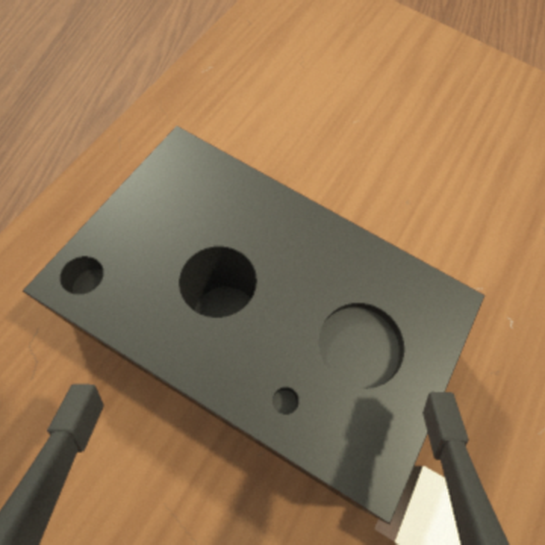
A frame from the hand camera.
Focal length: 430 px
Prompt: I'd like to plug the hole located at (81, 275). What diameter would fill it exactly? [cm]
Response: 1.5 centimetres

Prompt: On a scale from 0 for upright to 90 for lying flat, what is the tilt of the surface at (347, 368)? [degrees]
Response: 90°

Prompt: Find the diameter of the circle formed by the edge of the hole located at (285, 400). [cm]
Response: 0.9 centimetres

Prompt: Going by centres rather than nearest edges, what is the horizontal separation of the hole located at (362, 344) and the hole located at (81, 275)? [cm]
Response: 10.5 centimetres

